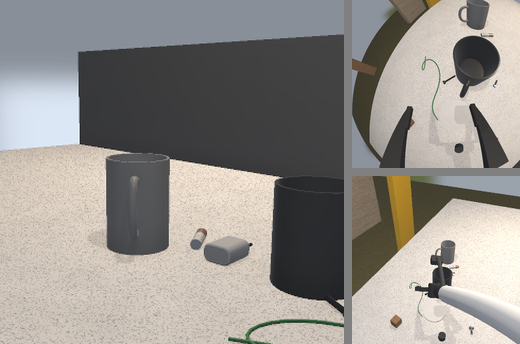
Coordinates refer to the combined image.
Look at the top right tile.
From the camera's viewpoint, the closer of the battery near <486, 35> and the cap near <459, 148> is the cap.
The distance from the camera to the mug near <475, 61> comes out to 20.9 cm.
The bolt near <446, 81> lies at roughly 22.4 cm from the camera.
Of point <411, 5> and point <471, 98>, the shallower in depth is point <471, 98>.
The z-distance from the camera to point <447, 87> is 22.7 cm.
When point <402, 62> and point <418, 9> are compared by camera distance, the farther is point <418, 9>.
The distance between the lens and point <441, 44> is 25.3 cm.
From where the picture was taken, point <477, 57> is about 18.8 cm away.
